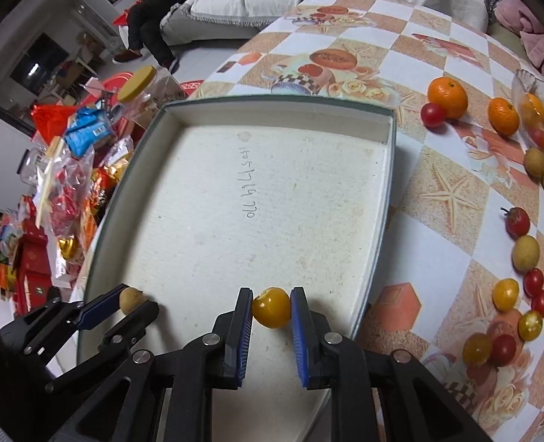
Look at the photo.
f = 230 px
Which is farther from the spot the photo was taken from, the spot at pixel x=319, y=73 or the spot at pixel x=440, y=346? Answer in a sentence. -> Between the spot at pixel x=319, y=73 and the spot at pixel x=440, y=346, the greater distance from the camera belongs to the spot at pixel x=319, y=73.
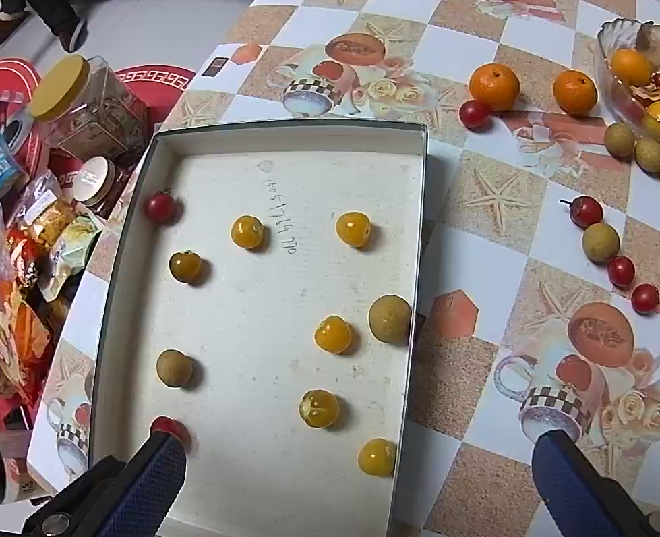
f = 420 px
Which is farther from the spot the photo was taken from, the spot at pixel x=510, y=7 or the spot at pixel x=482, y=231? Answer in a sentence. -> Between the spot at pixel x=510, y=7 and the spot at pixel x=482, y=231, the greater distance from the camera belongs to the spot at pixel x=510, y=7.
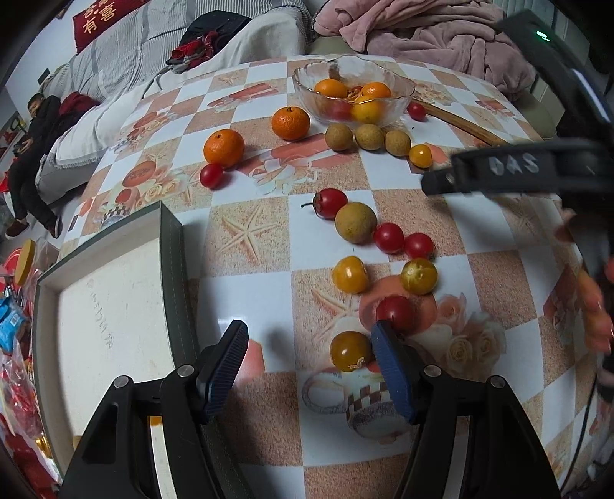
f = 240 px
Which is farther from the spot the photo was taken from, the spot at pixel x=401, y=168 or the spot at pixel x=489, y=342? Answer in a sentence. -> Between the spot at pixel x=401, y=168 and the spot at pixel x=489, y=342, the greater distance from the camera belongs to the spot at pixel x=401, y=168.
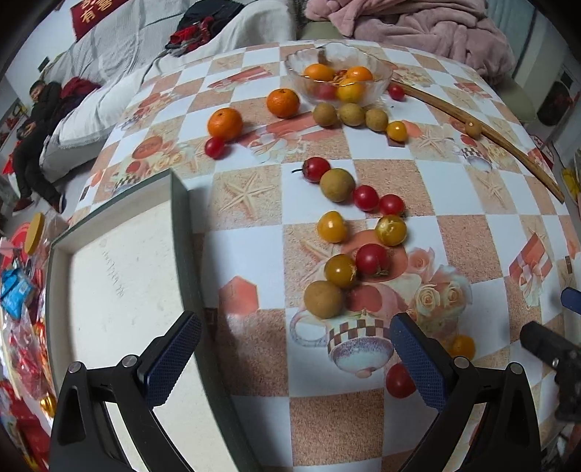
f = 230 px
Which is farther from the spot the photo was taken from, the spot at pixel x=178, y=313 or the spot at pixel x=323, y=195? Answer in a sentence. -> Between the spot at pixel x=178, y=313 and the spot at pixel x=323, y=195, the greater distance from the camera belongs to the spot at pixel x=323, y=195.
